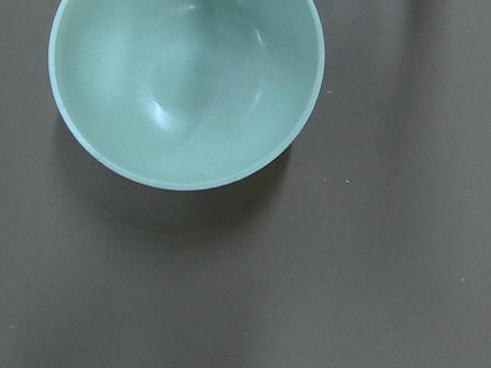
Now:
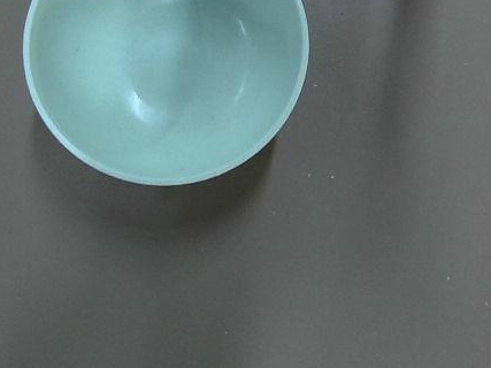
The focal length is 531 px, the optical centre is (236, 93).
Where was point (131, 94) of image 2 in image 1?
[151, 102]
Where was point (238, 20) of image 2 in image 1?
[254, 29]
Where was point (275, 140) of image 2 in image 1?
[292, 147]
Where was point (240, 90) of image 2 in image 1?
[257, 97]
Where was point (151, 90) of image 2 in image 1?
[169, 97]
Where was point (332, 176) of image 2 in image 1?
[347, 180]
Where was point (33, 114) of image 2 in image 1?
[58, 121]
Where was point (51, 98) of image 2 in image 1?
[75, 106]
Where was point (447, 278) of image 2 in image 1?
[461, 280]
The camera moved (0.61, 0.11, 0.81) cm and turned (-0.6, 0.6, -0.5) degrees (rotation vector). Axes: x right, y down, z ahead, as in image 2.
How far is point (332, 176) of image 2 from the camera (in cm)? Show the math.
In image 1: (347, 180)
Lens distortion: small
Corrected for the turn = (347, 180) rotated by (0.6, -0.6, 0.5) degrees = (340, 175)
Shift in x = 340 - 332 = 8 px, too small to triangulate
Estimated depth: about 29.9 cm
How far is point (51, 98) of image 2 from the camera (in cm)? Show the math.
In image 1: (75, 106)
Lens distortion: small
Corrected for the turn = (75, 106) rotated by (0.6, -0.6, 0.5) degrees = (69, 99)
Shift in x = 69 - 51 = 18 px
Pixels from centre = 69 - 236 = -167 px
Depth = (focal length * move right - pixels from centre * move ahead) / shift = (531 * 0.61 - (-167) * 0.81) / 18 = (323.91 - (-135.27)) / 18 = 459.18 / 18 = 25.5 cm
